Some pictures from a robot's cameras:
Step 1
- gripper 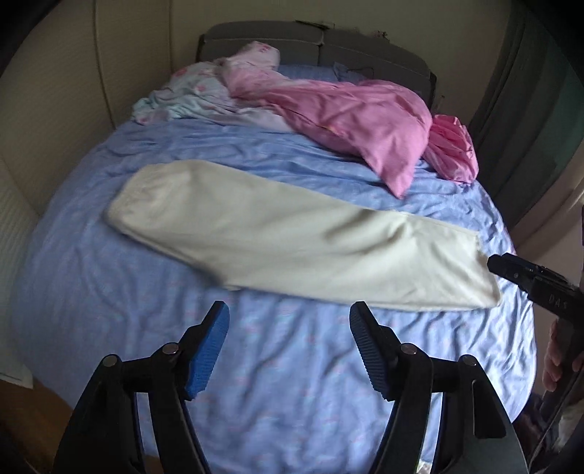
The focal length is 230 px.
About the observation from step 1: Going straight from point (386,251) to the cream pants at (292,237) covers 20.0 cm.
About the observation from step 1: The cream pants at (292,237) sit 41.9 cm from the camera.
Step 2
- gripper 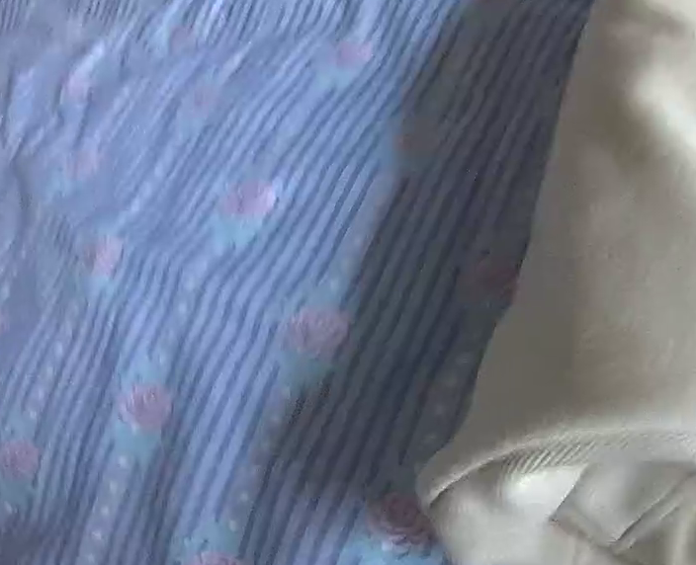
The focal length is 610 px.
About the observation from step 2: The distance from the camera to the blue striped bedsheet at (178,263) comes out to 22.9 cm.
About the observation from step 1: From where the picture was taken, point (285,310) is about 35.7 cm away.
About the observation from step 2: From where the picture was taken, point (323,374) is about 19.7 cm away.
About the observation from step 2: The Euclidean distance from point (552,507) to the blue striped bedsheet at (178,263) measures 16.2 cm.
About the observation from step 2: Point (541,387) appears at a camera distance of 12.7 cm.
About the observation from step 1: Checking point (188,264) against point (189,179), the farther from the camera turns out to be point (189,179).
